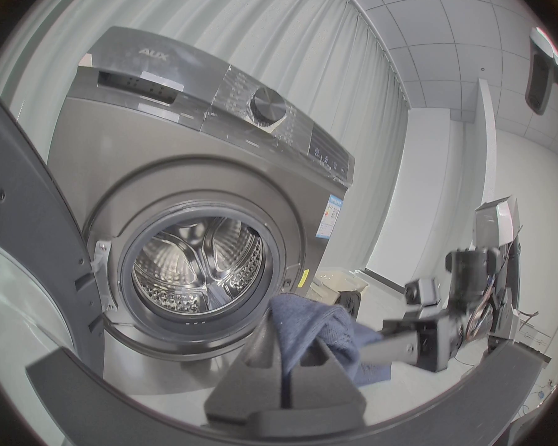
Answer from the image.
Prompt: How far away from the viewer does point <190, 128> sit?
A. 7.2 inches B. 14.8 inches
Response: A

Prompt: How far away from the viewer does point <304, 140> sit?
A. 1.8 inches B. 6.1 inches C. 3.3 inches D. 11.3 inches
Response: D

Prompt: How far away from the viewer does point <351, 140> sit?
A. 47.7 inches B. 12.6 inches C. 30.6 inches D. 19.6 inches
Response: A

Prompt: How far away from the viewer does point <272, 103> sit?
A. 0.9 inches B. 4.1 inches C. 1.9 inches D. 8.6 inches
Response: D

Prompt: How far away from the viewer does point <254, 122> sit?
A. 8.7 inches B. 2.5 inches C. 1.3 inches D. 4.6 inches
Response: A

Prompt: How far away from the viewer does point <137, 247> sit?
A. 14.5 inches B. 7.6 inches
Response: B

